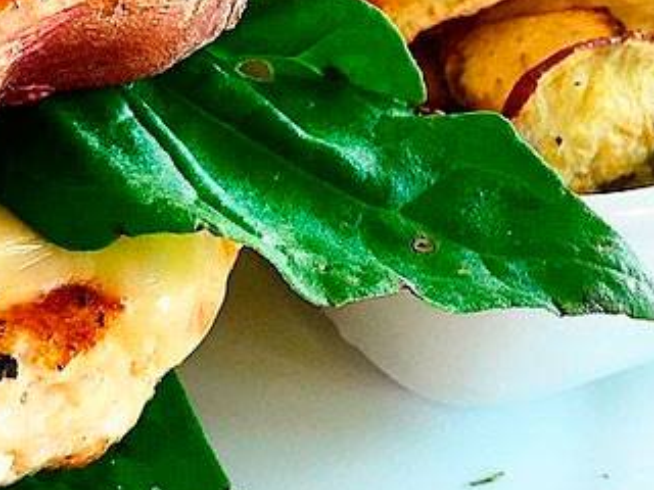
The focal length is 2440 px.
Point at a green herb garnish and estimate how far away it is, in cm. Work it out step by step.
Pixel: (313, 168)
Edge pixels: (1, 113), (650, 284)
Size in the image = √((650 - 1)² + (284 - 113)²) = 671 px
True size ≈ 9.6 cm
Distance = focal length · true size / size in the image = 2440 · 9.6 / 671 = 34.9 cm
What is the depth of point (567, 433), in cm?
38.5
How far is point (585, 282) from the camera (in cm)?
33.9
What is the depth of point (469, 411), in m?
0.39
